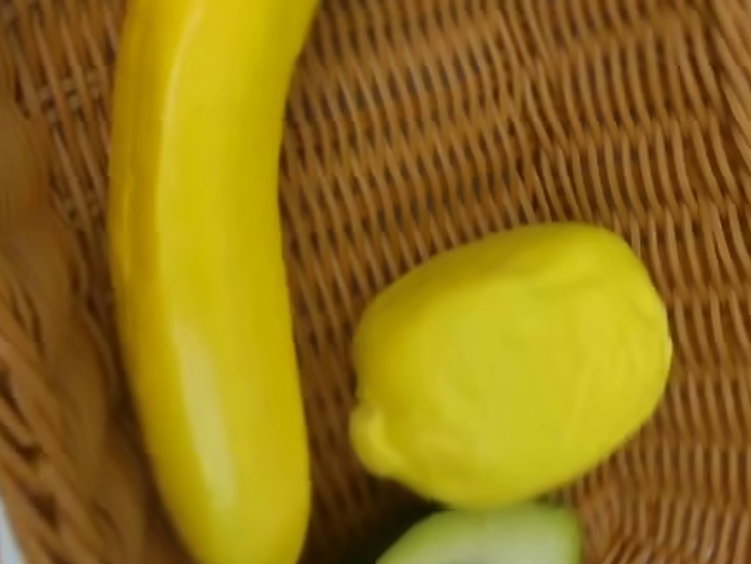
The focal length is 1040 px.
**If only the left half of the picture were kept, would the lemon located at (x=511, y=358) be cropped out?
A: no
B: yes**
B

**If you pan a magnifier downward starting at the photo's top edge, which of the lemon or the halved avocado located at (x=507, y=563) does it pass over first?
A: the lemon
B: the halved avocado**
A

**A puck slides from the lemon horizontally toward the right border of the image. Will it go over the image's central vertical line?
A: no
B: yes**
A

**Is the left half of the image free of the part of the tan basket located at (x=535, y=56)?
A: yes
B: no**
A

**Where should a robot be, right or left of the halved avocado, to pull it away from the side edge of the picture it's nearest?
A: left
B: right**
A

